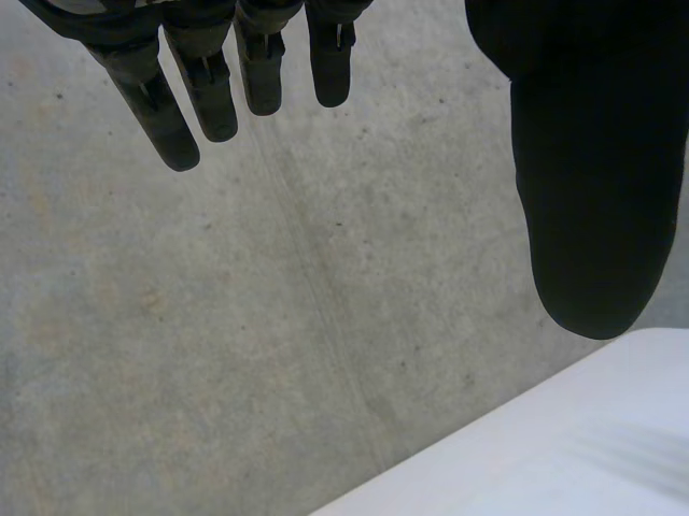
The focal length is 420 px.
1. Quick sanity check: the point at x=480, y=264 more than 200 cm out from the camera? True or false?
False
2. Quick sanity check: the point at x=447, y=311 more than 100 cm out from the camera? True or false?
False
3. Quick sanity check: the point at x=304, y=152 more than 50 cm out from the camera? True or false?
True
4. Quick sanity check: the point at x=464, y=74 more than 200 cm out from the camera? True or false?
False
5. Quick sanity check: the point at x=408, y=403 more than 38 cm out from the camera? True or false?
True
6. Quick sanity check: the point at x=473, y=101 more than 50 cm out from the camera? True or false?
True
